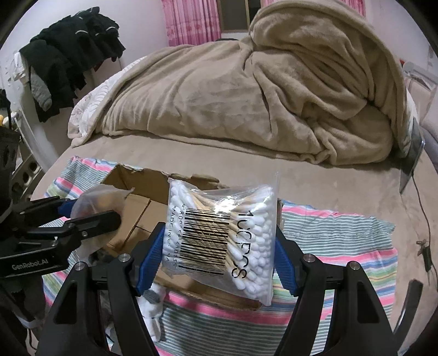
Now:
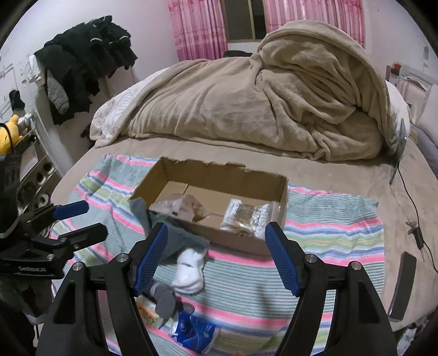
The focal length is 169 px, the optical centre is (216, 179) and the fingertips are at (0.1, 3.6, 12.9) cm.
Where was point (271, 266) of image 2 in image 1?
[251, 321]
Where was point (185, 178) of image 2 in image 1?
[145, 191]
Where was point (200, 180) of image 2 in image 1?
[163, 194]
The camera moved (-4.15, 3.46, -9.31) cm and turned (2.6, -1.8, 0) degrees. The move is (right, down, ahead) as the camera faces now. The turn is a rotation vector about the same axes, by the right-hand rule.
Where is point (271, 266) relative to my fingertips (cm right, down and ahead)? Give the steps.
Match in image 1: (251, 321)
Lens distortion: too large to triangulate
Estimated depth ≈ 22.2 cm
Right of the camera ≈ 8.4 cm
Down from the camera ≈ 13.3 cm
Offset = (right, down, depth) − fingertips = (8.4, 13.3, 22.2) − (0.1, 3.6, 12.9) = (8.3, 9.7, 9.3) cm
If I closed now, would that point be between the fingertips? no
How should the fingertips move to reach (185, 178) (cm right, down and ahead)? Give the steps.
Match in image 1: (145, 191)
Lens distortion: too large to triangulate
Estimated depth ≈ 35.6 cm
Right of the camera ≈ -6.7 cm
Down from the camera ≈ -0.2 cm
Offset = (right, down, depth) − fingertips = (-6.7, -0.2, 35.6) − (0.1, 3.6, 12.9) = (-6.8, -3.8, 22.7) cm
If I closed now, would that point be between the fingertips? no
